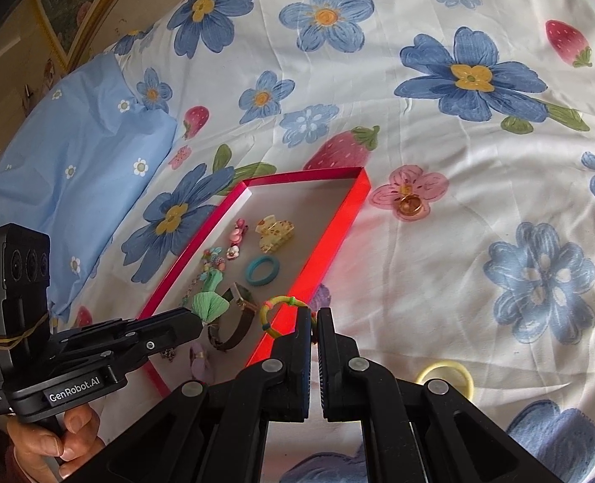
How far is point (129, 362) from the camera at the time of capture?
0.11 meters

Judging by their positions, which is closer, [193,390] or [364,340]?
[193,390]

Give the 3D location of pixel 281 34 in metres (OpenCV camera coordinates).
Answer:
(-0.038, -0.423, 0.402)

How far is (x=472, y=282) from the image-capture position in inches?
6.23

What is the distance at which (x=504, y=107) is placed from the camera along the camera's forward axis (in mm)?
251

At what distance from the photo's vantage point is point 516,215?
166mm

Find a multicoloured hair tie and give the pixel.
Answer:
(274, 310)

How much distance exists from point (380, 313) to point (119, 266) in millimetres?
501

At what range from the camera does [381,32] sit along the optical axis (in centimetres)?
34.8

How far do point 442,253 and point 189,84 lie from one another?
70.3 centimetres

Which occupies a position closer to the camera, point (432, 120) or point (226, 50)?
point (432, 120)

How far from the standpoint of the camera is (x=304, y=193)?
320 mm

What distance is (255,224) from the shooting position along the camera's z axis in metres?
0.33

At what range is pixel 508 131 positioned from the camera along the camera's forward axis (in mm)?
219

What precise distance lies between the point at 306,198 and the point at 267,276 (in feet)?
0.36

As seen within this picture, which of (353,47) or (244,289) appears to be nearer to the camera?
(244,289)

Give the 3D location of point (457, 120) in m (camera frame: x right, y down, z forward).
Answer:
(0.211, -0.164, 0.270)

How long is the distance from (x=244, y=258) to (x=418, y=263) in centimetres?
19.1
